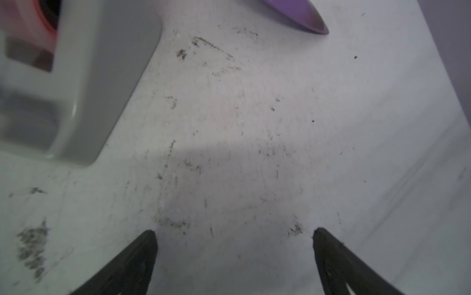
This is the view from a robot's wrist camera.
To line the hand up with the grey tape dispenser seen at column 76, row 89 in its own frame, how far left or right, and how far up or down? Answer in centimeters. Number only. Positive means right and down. -7.8, -7.5
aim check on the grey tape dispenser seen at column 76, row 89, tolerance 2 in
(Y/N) N
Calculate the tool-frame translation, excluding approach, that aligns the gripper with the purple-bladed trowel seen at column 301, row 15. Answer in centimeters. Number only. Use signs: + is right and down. 5.6, -11.7
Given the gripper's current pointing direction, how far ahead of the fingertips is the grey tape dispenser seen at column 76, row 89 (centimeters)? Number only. 2.1
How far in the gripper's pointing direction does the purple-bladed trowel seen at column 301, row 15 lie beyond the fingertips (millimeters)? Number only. 106
